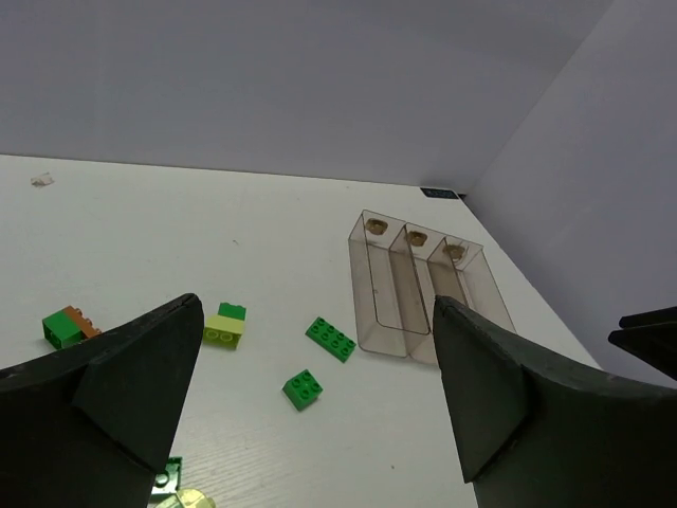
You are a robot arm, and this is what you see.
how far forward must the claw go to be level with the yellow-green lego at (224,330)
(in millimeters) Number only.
150
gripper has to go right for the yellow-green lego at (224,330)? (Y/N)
N
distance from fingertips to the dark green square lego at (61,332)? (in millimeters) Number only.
359
